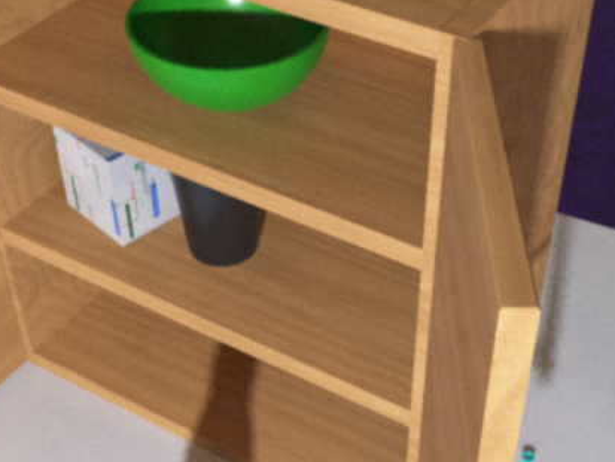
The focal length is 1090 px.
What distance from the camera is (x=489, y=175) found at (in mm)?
423

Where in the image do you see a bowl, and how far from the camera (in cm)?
(221, 42), 74.4 cm

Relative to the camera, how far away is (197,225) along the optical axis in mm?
762

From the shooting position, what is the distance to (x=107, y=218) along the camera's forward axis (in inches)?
31.53

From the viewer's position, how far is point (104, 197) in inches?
31.00

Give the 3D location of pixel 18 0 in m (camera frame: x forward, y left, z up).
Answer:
(0.762, 0.197, 0.157)

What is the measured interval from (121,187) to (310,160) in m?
0.178

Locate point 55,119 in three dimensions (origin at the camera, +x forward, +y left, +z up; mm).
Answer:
(710, 161, 71)

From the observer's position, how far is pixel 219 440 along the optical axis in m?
0.837

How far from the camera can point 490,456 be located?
1.367 feet

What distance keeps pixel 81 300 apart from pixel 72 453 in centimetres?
14.8

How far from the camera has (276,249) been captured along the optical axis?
0.801 m

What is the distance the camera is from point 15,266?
855 mm
